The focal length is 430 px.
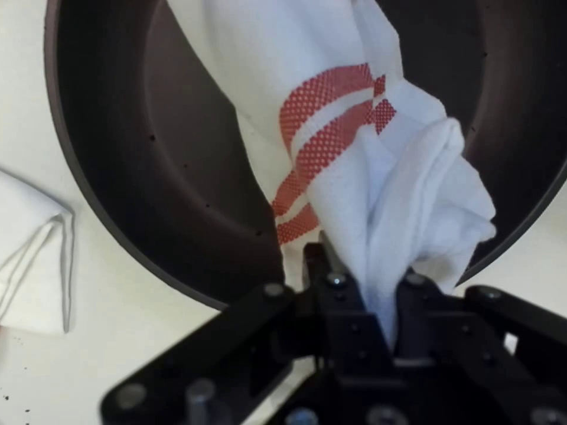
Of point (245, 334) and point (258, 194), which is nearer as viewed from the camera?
point (245, 334)

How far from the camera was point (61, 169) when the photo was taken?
31.4cm

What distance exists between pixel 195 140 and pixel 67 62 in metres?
0.095

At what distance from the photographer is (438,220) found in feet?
0.508

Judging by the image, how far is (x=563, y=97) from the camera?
0.832 ft

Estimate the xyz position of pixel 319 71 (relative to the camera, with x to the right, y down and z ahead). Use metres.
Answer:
(0.012, -0.047, 0.145)

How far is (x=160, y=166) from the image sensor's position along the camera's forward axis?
31.4 cm

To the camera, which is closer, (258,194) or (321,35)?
(321,35)

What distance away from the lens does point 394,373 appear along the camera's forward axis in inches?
3.36

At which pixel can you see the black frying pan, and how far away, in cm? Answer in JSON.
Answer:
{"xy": [202, 141], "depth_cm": 31.2}

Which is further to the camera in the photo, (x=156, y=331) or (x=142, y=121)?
(x=156, y=331)

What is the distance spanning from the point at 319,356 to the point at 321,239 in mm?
51

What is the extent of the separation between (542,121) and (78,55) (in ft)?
0.919

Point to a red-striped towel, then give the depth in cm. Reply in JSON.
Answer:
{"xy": [350, 159], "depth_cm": 14.3}

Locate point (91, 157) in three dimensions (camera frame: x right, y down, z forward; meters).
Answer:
(-0.122, -0.035, 0.271)

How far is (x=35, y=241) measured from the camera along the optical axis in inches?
12.72

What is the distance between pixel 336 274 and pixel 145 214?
202 millimetres

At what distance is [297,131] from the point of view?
14.6cm

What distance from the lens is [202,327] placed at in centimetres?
10.3
